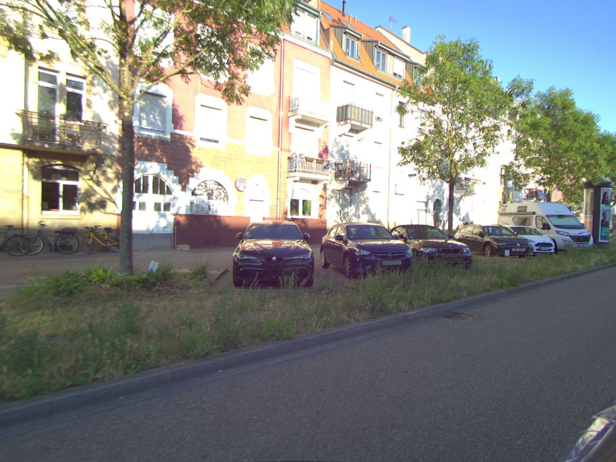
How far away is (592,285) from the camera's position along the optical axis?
1024 centimetres

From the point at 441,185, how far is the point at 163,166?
2338cm

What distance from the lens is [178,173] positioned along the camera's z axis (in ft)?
56.2

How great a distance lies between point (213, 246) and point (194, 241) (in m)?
0.99

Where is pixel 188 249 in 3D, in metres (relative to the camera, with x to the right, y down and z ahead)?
(-5.24, 0.78, 16.60)

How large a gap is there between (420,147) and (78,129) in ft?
46.7

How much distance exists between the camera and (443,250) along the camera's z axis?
36.6 feet

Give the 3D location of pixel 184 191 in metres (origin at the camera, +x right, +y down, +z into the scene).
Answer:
(-5.65, -1.75, 17.39)

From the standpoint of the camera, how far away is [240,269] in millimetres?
8022

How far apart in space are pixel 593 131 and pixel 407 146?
12.8 meters

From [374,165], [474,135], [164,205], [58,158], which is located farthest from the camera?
[374,165]

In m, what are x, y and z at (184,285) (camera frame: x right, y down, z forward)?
(-2.39, 1.01, 7.36)

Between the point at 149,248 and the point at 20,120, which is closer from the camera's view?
the point at 20,120

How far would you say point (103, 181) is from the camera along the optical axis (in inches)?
596

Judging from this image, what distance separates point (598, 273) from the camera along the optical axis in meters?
12.6

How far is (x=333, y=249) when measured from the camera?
37.1 feet

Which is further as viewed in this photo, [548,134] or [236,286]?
[548,134]

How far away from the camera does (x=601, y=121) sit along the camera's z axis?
24124 millimetres

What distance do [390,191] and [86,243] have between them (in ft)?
64.5

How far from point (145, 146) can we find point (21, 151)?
4376 mm

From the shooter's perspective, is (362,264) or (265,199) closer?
(362,264)

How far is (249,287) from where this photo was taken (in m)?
8.03

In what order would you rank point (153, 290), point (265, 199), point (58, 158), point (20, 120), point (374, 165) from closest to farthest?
point (153, 290), point (20, 120), point (58, 158), point (265, 199), point (374, 165)
